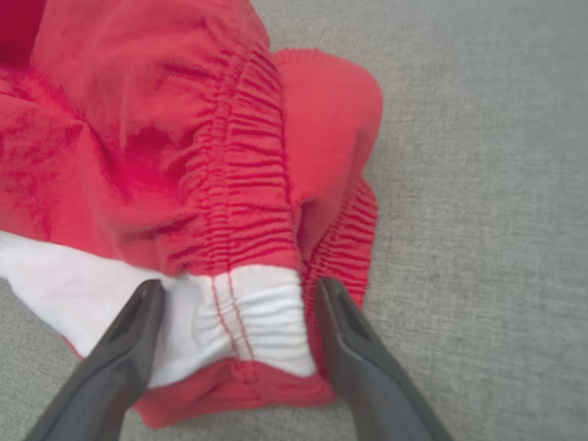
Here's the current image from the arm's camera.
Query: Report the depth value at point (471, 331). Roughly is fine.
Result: It's 10 cm away.
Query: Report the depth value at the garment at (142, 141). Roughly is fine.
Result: It's 10 cm away.
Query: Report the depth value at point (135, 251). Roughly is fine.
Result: It's 10 cm away.
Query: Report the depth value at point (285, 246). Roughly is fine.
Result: It's 9 cm away.
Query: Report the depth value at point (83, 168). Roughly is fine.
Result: It's 12 cm away.
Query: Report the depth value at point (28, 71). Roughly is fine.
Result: It's 14 cm away.
